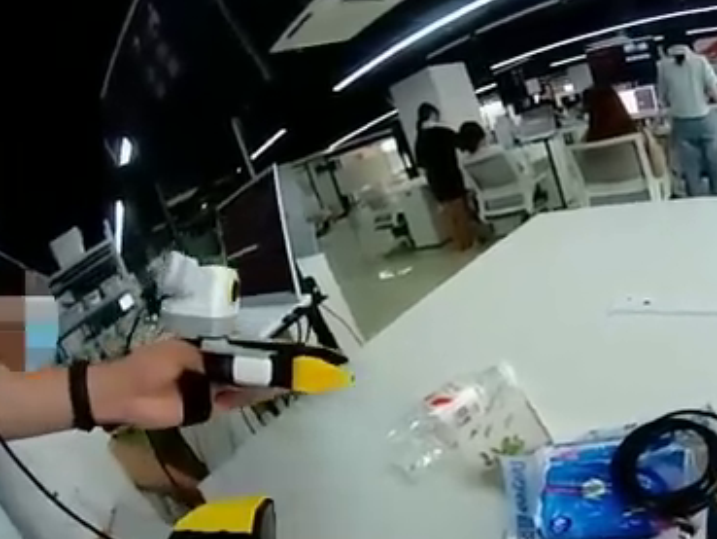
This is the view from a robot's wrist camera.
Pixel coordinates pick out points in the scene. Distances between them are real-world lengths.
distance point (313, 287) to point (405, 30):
4.40 metres.
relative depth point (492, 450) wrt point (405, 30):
-3.89 metres.
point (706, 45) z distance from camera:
3.44 metres.
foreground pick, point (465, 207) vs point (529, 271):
Point (529, 271).
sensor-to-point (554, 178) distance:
3.39 metres.
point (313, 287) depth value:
0.89 metres.
